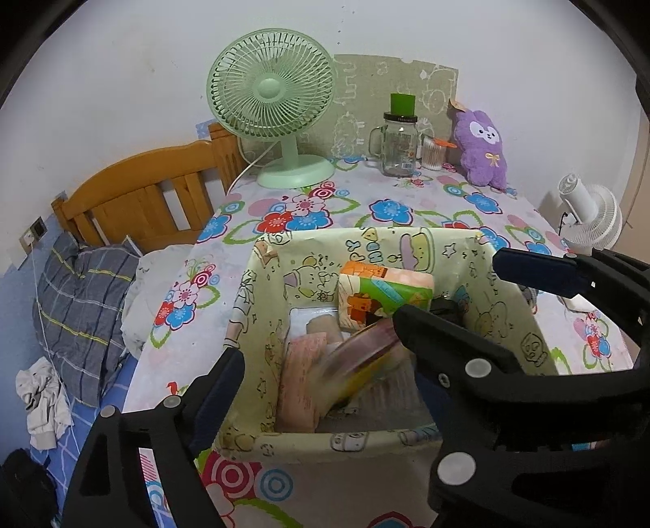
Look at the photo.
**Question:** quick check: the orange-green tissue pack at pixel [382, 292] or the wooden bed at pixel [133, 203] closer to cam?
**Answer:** orange-green tissue pack

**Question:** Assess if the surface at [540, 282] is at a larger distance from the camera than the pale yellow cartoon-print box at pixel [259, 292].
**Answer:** nope

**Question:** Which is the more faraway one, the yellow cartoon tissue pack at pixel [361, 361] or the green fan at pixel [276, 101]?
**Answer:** green fan

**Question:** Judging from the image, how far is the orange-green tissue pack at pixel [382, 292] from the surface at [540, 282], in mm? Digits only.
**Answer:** 109

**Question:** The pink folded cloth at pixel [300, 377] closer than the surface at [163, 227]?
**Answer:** yep

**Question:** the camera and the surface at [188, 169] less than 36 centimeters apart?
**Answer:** nope

